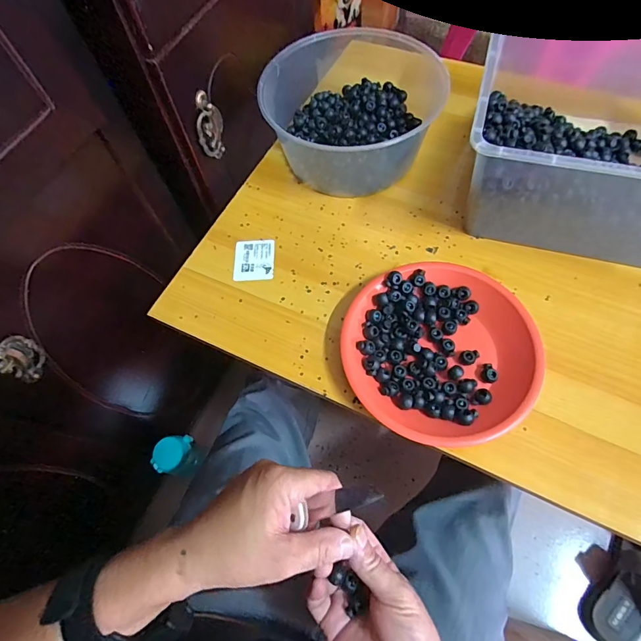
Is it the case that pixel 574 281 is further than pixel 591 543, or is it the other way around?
pixel 591 543

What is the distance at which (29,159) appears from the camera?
1.148 feet

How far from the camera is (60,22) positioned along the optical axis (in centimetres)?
34.1

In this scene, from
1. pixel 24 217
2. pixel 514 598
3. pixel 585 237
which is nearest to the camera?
pixel 24 217

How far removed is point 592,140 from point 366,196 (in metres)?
0.290

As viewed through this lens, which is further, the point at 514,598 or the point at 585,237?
the point at 514,598

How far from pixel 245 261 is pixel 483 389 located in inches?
12.20

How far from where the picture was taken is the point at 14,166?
34.0cm

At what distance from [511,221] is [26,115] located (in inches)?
19.01

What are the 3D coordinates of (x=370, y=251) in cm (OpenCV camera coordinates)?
(6.2, -8.5, 48.7)

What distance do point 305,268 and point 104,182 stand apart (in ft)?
0.809

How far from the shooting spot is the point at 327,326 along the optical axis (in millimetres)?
448

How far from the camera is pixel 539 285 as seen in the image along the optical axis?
449mm

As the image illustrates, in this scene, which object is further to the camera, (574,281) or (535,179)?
(574,281)

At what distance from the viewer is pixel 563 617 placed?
69.7cm

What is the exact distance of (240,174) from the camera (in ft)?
1.940

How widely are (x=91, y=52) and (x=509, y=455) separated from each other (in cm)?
55.3

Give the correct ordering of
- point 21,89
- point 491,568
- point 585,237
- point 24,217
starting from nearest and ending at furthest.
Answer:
point 21,89
point 24,217
point 585,237
point 491,568

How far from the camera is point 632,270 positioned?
1.467 ft

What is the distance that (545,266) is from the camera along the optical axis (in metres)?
0.461

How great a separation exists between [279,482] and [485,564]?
33.4cm

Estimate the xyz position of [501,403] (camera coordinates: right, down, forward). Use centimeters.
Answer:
(17.6, 8.1, 38.3)

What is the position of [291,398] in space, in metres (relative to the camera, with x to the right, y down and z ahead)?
(-0.050, 0.136, 0.688)
